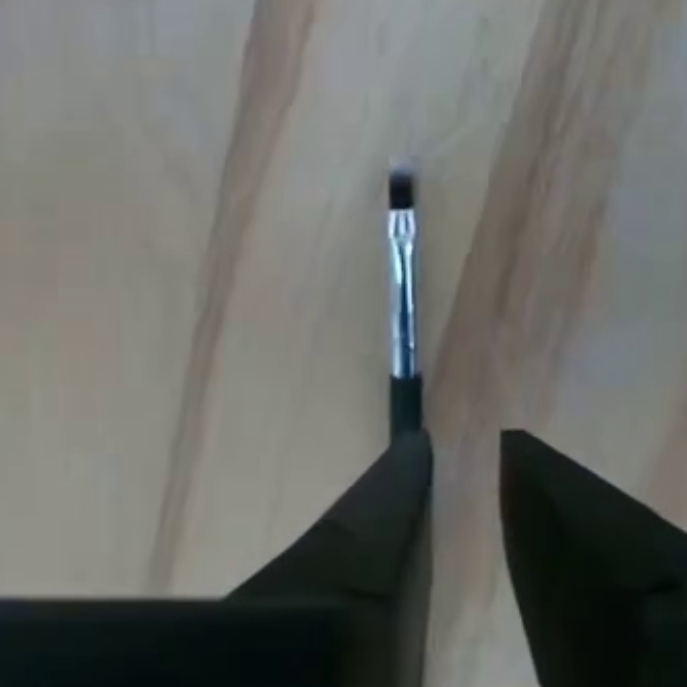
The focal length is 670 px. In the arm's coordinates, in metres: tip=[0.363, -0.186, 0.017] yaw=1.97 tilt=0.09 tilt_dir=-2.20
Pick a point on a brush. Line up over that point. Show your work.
Brush: at (404, 296)
Going straight down, the gripper lands at: (451, 398)
Offset right in the picture ≈ -0.009 m
Offset up in the picture ≈ 0.021 m
Picture right, in the arm's axes = (cos(yaw), sin(yaw)) = (cos(1.97), sin(1.97)) = (-0.389, 0.921)
Picture up, in the arm's axes = (-sin(yaw), cos(yaw)) = (-0.921, -0.389)
Move = offset right × picture right + offset up × picture up = -0.009 × (-0.389, 0.921) + 0.021 × (-0.921, -0.389) = (-0.016, -0.016) m
New position = tip + move = (0.363, -0.186) + (-0.016, -0.016) = (0.347, -0.202) m
Distance to move = √((-0.016)² + (-0.016)²) = 0.023 m
Lined up before the move (within 0.02 m)? 0.023 ≥ 0.02, so no
